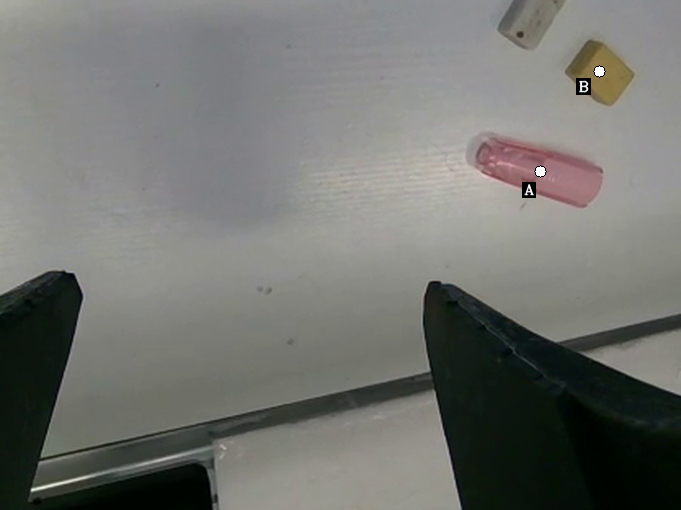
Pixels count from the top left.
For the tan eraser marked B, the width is 25 mm.
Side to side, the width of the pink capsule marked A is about 26 mm.
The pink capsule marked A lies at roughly 363 mm from the camera.
